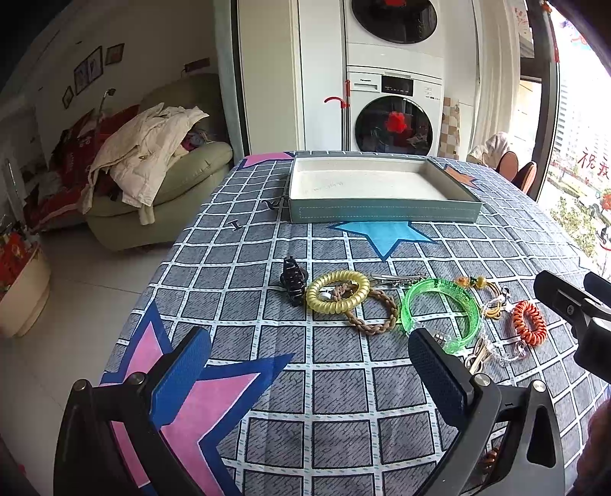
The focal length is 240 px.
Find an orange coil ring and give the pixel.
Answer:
(529, 322)

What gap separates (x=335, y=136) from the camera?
1.312m

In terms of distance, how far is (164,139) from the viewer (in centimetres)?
84.4

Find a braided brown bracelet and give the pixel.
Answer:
(376, 311)

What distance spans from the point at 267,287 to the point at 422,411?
0.565 ft

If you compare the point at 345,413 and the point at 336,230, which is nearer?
the point at 345,413

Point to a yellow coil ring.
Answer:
(338, 291)

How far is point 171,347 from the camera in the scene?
173 mm

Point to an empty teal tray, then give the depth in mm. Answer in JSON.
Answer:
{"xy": [382, 214], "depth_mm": 295}

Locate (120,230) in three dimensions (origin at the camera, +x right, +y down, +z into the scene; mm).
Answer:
(-1007, -164, 967)

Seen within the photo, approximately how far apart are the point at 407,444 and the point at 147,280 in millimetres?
1286

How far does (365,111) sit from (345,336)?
137.5cm

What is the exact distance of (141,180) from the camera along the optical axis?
0.789 m

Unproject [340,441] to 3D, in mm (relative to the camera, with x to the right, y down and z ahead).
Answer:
(20, 113, 115)

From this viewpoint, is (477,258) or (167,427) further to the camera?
(477,258)

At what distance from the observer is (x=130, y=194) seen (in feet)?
2.601

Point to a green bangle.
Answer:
(443, 311)

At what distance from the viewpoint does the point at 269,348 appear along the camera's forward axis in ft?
0.570

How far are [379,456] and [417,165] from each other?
512mm

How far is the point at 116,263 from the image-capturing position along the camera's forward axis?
3.708ft

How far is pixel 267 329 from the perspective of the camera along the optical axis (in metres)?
0.186

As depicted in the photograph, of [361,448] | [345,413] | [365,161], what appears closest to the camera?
[361,448]
